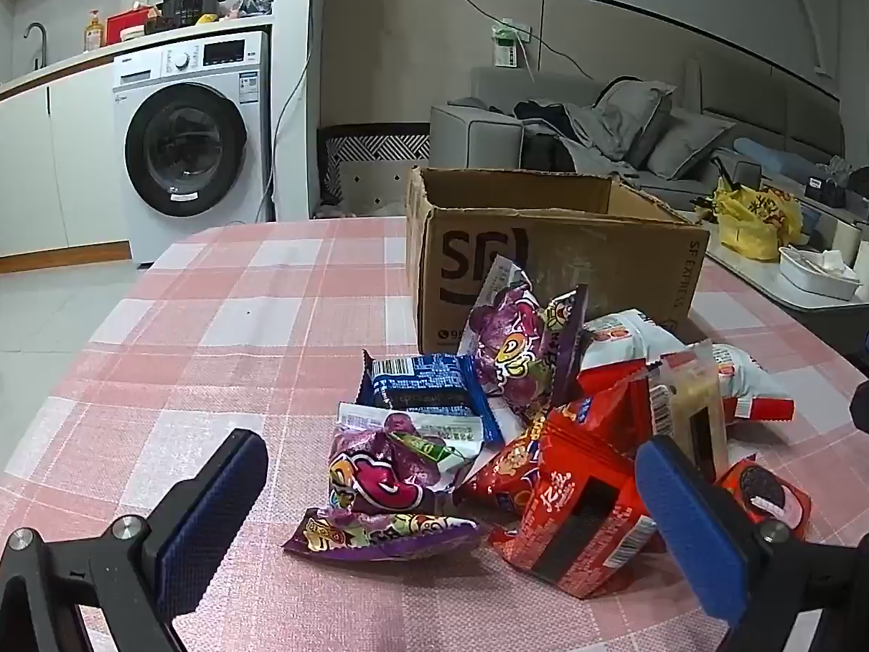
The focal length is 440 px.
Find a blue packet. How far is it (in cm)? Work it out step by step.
Position in the image: (440, 383)
Edge pixels: (364, 365), (488, 402)
Size in the image = sqrt((488 - 364)^2 + (402 - 365)^2) = 129 px
Physical size: about 8.3 cm
Distance = focal length * physical size / size in the image = 440 * 8.3 / 129 = 28.3 cm
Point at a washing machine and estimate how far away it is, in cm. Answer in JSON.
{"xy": [194, 104], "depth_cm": 128.4}
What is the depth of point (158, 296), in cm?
36.9
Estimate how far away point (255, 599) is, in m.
0.16
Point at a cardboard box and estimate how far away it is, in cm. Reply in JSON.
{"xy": [572, 230], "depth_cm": 31.2}
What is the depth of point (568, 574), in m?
0.17
